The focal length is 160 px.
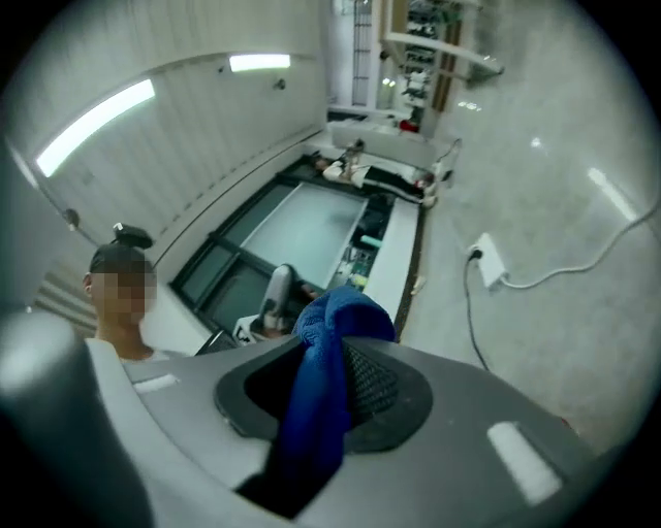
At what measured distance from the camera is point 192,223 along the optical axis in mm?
1604

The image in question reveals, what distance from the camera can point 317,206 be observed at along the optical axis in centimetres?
215.9

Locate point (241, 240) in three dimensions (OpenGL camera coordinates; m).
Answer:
(-1.172, 0.270, -1.951)

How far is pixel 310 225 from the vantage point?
199.0cm

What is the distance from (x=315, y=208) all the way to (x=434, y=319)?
1919 mm

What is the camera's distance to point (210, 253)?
1889 millimetres

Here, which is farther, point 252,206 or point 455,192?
point 252,206

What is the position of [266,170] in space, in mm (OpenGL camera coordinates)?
(-1027, 1521, -2333)

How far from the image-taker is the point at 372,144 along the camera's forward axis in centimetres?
219.2

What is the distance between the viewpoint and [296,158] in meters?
2.828

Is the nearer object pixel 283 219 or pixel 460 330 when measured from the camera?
pixel 460 330

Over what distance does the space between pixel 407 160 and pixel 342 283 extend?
2.250 metres

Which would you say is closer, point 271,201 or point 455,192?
point 455,192

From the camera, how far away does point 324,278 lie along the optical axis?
1611 mm

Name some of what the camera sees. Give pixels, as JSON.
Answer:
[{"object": "blue cloth", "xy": [321, 382]}]

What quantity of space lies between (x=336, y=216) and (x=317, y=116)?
117.93 inches

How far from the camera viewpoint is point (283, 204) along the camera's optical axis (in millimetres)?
2207

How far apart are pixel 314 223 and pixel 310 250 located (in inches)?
16.53
